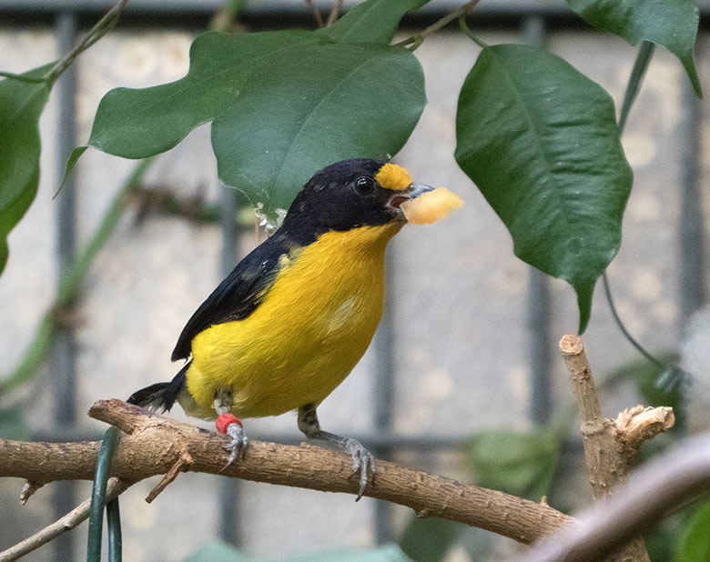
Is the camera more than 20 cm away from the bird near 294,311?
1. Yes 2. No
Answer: 1. Yes
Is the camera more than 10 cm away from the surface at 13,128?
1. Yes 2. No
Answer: 1. Yes
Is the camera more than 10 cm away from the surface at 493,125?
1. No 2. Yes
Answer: 2. Yes
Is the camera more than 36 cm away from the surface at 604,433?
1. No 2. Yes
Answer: 1. No
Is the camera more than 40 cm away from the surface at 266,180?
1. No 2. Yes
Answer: 1. No
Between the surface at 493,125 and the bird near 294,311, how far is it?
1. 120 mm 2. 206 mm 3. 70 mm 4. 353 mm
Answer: 3. 70 mm
